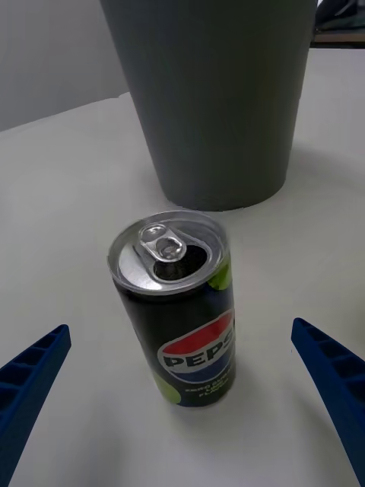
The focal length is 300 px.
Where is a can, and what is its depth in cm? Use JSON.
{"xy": [179, 311], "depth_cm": 11.4}
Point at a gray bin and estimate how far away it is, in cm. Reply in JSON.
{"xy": [214, 98], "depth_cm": 24.3}
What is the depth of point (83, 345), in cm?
21.4
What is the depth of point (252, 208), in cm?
32.0
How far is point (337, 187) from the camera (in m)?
0.326
